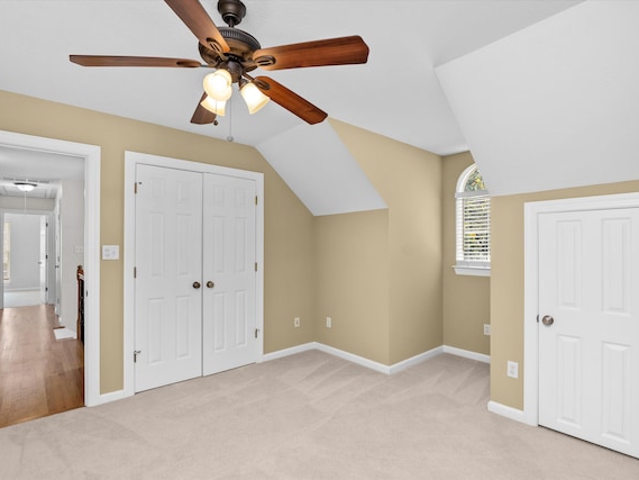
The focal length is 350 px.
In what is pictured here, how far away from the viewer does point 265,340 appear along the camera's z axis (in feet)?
13.2

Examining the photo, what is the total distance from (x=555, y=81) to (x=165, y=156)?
10.2ft

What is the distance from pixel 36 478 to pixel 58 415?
2.71ft

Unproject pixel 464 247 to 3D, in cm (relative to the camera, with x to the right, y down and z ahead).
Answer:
(177, 10, 422)

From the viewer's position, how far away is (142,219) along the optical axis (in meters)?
3.17

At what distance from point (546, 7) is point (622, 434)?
8.39 ft

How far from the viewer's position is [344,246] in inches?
163

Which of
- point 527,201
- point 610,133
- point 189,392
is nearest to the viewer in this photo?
point 610,133

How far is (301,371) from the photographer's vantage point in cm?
367

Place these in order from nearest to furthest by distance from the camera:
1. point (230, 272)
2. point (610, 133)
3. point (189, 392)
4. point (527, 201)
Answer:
point (610, 133) → point (527, 201) → point (189, 392) → point (230, 272)

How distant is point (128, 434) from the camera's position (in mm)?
2446

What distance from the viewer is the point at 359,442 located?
2.36 metres

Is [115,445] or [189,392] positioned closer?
[115,445]

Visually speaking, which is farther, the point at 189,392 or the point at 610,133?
the point at 189,392

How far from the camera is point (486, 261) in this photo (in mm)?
4004

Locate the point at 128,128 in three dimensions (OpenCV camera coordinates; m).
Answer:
(-1.71, -1.00, 3.10)

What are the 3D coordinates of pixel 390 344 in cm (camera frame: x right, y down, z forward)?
(75, 111, 366)

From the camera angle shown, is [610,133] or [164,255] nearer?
[610,133]

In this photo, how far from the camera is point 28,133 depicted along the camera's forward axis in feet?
8.67

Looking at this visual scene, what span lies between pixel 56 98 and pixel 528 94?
132 inches

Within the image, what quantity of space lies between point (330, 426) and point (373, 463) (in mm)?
497

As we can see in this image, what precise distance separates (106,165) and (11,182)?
4.31 meters

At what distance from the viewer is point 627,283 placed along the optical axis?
2207 mm
